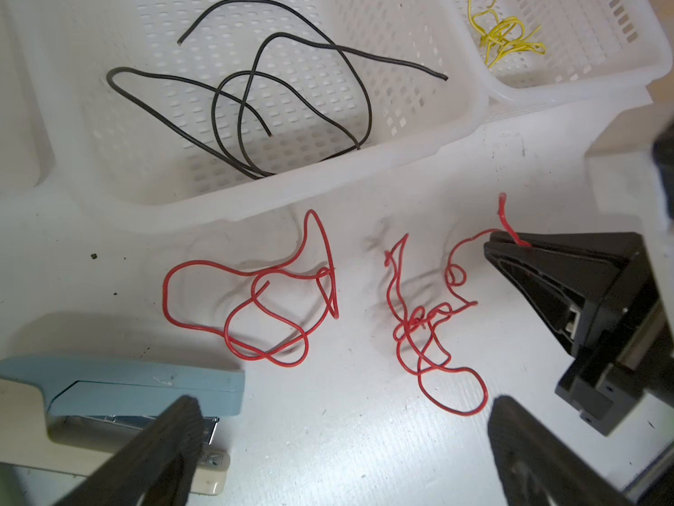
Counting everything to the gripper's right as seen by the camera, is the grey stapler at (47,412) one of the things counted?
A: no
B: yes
A
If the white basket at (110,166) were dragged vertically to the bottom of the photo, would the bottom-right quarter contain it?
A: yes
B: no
B
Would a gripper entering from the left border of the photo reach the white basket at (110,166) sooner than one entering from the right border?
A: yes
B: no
A
